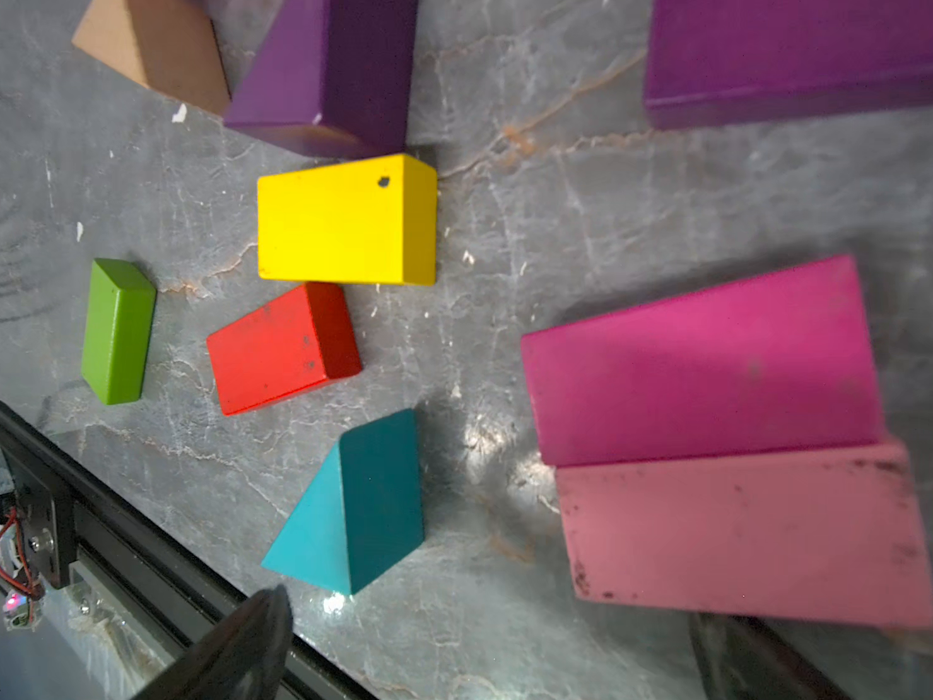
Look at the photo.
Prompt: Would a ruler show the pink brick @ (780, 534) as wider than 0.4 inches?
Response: Yes

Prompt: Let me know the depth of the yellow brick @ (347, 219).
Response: 4.6 inches

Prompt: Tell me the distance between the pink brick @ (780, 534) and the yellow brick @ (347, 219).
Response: 4.7 inches

